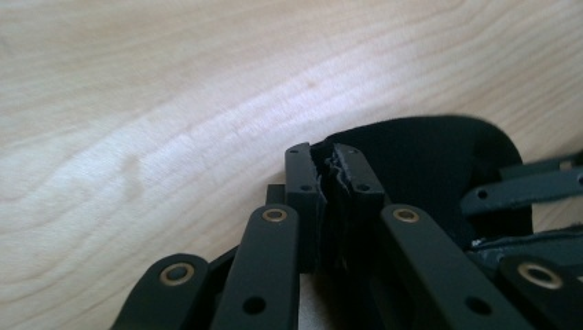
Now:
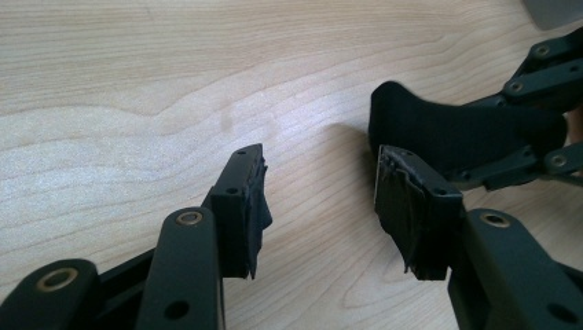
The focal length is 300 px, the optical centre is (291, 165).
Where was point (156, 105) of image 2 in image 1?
[22, 183]
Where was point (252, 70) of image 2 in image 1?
[169, 104]
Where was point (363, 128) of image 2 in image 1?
hidden
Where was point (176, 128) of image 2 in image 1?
[56, 212]
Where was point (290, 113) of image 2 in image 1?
[231, 158]
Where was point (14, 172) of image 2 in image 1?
out of view
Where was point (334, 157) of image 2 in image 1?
hidden
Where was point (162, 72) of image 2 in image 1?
[31, 131]
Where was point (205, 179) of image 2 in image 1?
[104, 279]
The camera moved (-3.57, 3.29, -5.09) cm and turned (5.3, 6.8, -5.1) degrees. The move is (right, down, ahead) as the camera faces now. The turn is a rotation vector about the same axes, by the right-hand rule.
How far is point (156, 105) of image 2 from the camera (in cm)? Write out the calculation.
Match in image 1: (22, 183)
Lens distortion: small
With the camera's turn undone = (22, 183) rotated by (-5.3, -6.8, 5.1) degrees = (-54, 186)
Disparity in x = -54 - 156 = -210 px
Pixels from centre = -54 - 291 = -345 px
Depth = (focal length * move right - pixels from centre * move ahead) / disparity = (300 * (-3.57) - (-345) * (-5.09)) / (-210) = (-1071 - 1756.05) / (-210) = -2827.05 / (-210) = 13.5 cm
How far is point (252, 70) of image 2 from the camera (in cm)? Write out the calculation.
Match in image 1: (169, 104)
Lens distortion: small
With the camera's turn undone = (169, 104) rotated by (-5.3, -6.8, 5.1) degrees = (133, 117)
Disparity in x = 133 - 252 = -119 px
Pixels from centre = 133 - 291 = -158 px
Depth = (focal length * move right - pixels from centre * move ahead) / disparity = (300 * (-3.57) - (-158) * (-5.09)) / (-119) = (-1071 - 804.22) / (-119) = -1875.22 / (-119) = 15.8 cm
